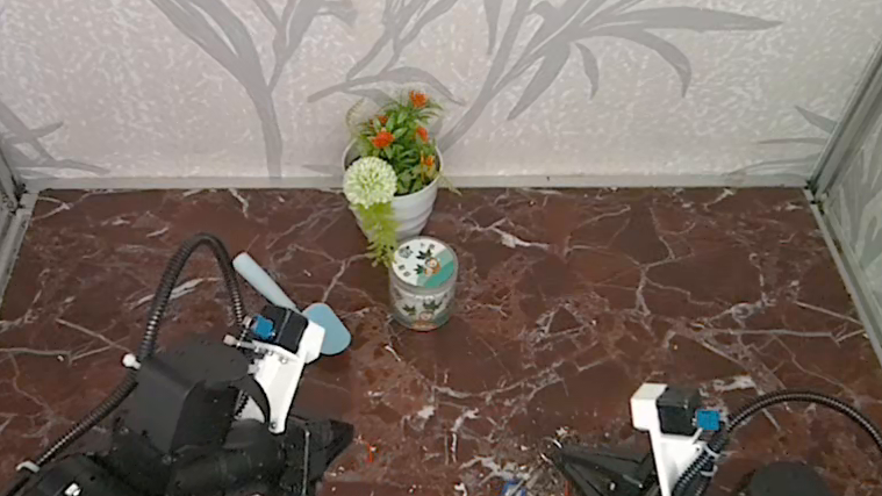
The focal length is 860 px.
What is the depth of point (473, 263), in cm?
115.8
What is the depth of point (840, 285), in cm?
113.4
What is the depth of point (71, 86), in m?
1.155
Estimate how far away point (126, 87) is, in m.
1.160
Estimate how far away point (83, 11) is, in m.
1.066
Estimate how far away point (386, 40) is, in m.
1.108
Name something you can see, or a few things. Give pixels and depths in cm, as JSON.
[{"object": "potted plant orange flowers", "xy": [393, 164], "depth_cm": 106.5}]
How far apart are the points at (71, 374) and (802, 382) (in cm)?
88.7
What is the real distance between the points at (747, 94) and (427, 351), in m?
0.575
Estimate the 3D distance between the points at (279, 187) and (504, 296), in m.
0.377
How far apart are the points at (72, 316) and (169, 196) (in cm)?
23.3
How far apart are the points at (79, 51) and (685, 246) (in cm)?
84.9
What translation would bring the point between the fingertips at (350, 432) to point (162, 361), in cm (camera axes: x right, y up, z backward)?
-11.4, 8.3, 18.6
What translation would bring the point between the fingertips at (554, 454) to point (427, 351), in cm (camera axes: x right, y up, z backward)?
-9.7, 5.8, -31.4
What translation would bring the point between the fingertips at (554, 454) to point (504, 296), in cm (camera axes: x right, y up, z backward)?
0.8, 12.5, -36.2
